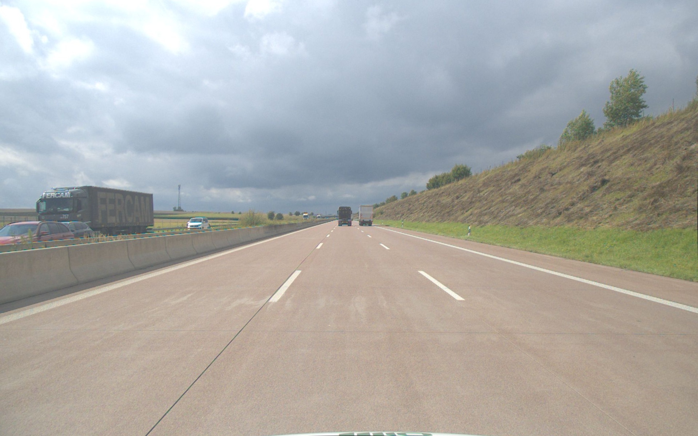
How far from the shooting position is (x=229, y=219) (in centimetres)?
4164

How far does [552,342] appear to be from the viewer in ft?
24.0

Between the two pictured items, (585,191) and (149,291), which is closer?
(149,291)

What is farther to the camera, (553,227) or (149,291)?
(553,227)

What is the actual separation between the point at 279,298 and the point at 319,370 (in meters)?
5.31

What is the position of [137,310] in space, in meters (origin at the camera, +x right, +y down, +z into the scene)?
(-3.52, 1.49, 9.49)

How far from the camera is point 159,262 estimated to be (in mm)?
18392

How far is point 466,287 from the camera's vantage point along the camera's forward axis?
13097 mm

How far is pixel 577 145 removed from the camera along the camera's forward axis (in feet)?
215

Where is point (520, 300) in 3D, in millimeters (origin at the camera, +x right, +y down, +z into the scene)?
(3115, 1546, 11064)

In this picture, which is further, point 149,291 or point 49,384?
point 149,291

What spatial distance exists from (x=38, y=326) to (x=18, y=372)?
106 inches

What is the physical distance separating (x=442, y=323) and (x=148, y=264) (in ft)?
38.0

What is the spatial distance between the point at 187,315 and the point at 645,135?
46783 mm

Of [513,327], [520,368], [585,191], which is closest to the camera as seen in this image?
[520,368]

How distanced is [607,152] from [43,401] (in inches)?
2069

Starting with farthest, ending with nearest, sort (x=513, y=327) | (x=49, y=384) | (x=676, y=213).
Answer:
(x=676, y=213), (x=513, y=327), (x=49, y=384)

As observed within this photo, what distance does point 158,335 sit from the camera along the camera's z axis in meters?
7.63

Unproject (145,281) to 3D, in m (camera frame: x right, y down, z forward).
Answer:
(-4.89, 1.50, 13.76)

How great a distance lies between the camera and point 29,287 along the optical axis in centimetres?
1090

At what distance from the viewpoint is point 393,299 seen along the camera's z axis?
1110 cm

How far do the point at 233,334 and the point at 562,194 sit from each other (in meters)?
43.2

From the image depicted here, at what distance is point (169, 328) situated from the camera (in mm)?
8071
